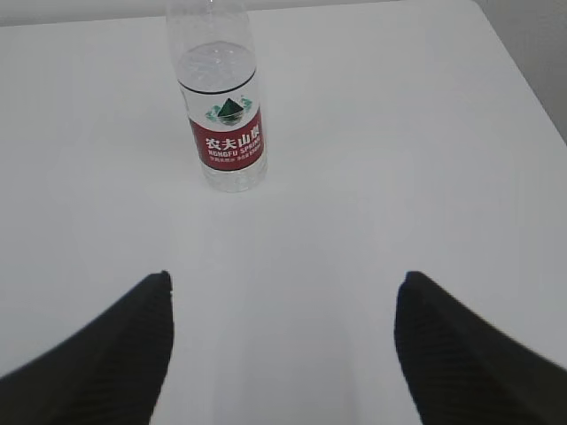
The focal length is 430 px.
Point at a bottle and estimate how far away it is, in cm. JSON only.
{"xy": [211, 44], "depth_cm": 30.6}
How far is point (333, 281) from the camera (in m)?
0.358
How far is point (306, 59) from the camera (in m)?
0.535
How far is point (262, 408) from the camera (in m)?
0.302
